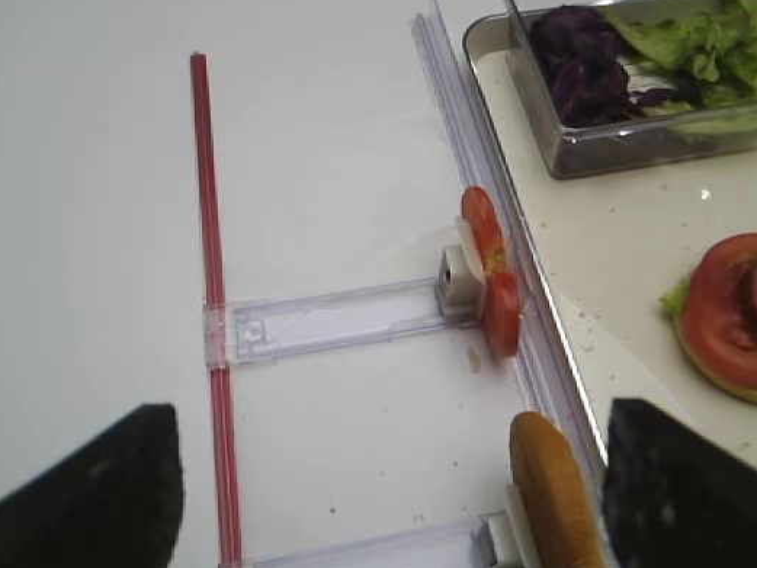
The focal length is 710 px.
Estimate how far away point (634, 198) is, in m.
0.447
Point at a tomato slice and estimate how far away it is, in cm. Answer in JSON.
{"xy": [502, 297], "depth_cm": 34.9}
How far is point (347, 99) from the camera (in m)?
0.493
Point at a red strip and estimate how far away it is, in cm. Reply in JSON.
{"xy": [221, 398], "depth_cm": 38.2}
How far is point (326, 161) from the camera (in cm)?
46.5
